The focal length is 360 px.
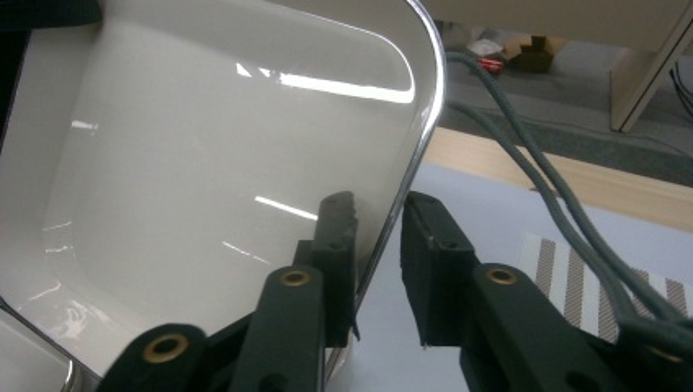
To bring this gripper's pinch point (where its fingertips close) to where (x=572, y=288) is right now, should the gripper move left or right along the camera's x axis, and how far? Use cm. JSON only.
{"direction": "right", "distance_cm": 16.6}

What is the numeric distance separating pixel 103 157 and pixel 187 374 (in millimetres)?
172

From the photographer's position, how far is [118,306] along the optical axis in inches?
7.19

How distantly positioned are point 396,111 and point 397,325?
18.1cm

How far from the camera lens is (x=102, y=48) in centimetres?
17.5

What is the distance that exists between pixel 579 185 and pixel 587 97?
160.5 cm

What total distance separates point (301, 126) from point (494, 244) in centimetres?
22.1

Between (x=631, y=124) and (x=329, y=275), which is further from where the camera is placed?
(x=631, y=124)

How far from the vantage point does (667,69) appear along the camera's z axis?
124.6 cm

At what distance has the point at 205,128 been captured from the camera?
0.168 metres

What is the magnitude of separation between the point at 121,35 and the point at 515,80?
6.254 ft

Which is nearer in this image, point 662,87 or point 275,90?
point 275,90

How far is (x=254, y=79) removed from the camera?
0.528 ft

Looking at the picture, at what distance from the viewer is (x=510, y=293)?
65 millimetres

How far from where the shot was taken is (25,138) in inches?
6.61

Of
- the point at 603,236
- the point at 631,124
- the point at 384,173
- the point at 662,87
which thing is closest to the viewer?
the point at 384,173

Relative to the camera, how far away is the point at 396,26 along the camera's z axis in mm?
119

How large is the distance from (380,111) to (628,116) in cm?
171.6

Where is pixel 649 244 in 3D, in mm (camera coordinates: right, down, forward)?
(255, 40, 296)

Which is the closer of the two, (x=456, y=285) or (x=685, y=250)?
(x=456, y=285)

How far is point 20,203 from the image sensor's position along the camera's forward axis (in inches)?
6.93

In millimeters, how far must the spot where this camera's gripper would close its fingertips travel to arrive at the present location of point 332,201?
17

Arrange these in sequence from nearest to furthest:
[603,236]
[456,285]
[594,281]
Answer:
[456,285]
[594,281]
[603,236]

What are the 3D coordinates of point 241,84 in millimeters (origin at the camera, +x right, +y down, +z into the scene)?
(-48, -52, 163)

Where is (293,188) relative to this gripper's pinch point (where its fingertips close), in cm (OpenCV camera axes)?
(-3.2, -1.0, 4.2)

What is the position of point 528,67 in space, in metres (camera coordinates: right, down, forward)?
(0.943, -0.667, 1.824)

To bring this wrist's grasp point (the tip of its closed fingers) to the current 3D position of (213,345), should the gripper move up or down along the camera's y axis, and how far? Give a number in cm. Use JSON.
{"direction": "down", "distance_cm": 1.9}
